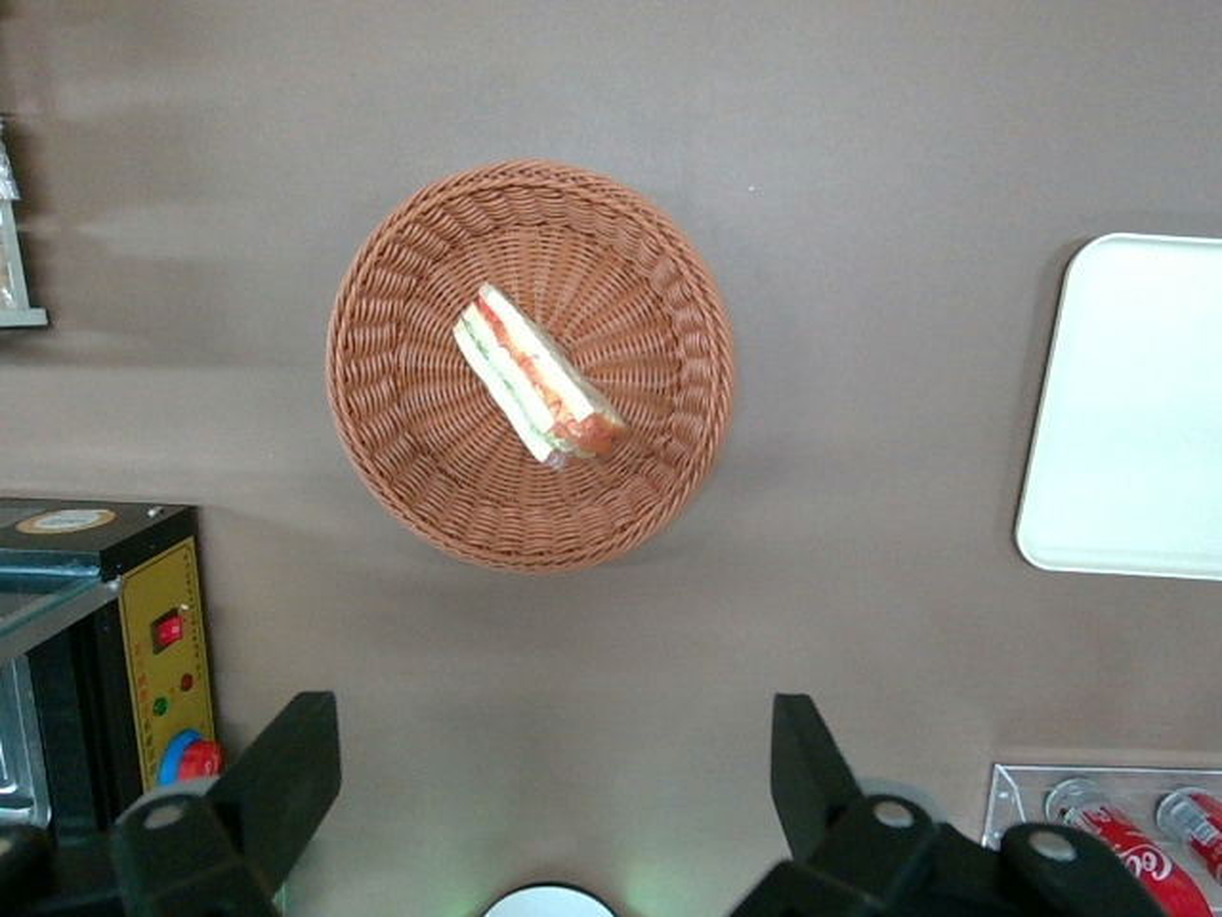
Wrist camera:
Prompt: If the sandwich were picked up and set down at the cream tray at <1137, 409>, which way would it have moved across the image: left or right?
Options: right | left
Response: right

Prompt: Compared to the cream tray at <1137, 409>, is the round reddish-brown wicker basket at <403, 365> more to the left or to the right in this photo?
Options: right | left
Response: left

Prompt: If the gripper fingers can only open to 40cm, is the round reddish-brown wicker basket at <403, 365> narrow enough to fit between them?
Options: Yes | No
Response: Yes

